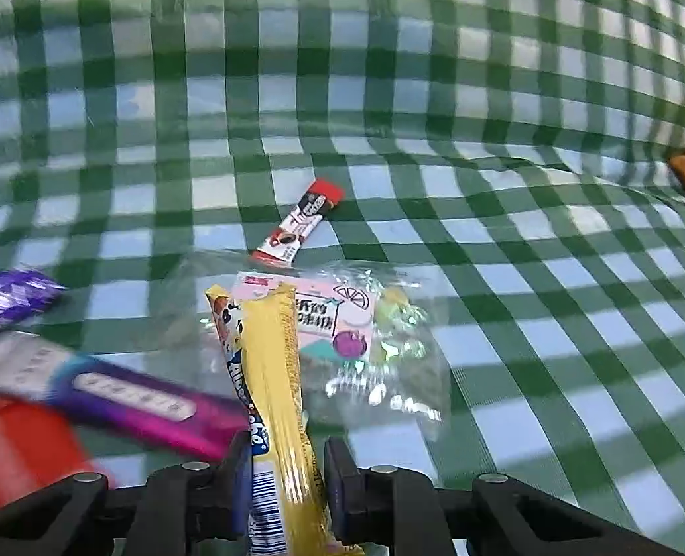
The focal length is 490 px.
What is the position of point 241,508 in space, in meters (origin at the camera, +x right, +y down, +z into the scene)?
(-0.020, 0.046, 0.090)

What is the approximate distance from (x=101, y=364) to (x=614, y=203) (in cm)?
44.1

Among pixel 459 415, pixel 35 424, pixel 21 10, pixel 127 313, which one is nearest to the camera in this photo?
pixel 35 424

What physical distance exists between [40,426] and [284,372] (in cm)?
12.4

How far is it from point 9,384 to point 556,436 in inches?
10.22

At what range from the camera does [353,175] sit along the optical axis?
1.275ft

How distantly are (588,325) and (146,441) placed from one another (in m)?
0.26

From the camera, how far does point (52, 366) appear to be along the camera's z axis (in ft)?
0.66

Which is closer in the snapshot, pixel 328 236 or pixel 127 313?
pixel 127 313

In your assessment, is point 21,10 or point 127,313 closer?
point 127,313

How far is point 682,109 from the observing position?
1.655ft

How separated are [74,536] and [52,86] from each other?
40.5 centimetres

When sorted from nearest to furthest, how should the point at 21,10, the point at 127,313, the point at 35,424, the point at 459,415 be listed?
the point at 35,424 < the point at 459,415 < the point at 127,313 < the point at 21,10

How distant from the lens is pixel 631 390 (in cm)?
24.3

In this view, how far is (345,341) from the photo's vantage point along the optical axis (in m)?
0.24

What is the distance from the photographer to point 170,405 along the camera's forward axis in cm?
19.8

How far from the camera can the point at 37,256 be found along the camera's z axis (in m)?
0.28

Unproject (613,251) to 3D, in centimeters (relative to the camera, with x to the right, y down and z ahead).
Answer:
(22.2, -2.6, 36.5)

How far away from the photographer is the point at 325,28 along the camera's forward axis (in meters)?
0.39

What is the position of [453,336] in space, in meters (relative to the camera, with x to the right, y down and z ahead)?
(0.060, 0.031, 0.264)

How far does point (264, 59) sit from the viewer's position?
39.2 centimetres

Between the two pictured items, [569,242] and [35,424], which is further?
[569,242]

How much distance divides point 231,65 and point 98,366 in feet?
0.94
